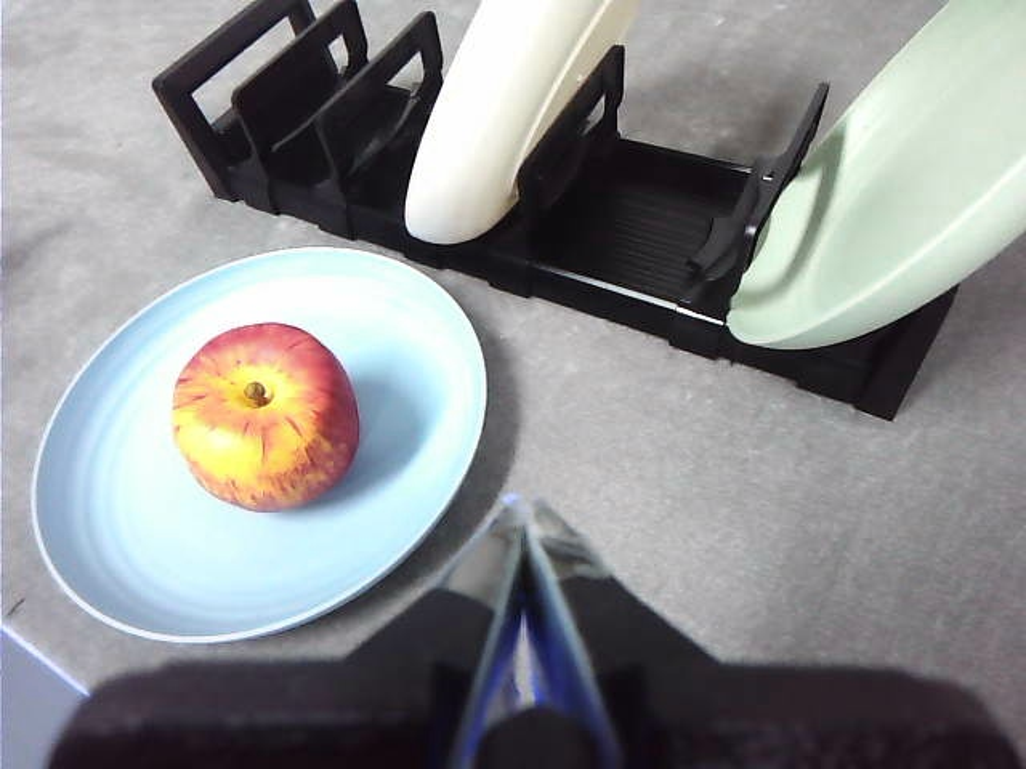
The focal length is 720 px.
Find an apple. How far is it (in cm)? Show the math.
Location: (265, 420)
Edges: (223, 333), (307, 500)
Size in pixels = sqrt((307 - 223)**2 + (500 - 333)**2) = 187 px
True size ~ 7.3 cm
Depth = focal length * true size / size in pixels = 720 * 7.3 / 187 = 28.1 cm
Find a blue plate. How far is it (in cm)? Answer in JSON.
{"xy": [162, 559], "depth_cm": 30.7}
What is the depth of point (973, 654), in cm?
25.4
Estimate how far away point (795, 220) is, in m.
0.358
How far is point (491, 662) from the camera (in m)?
0.089
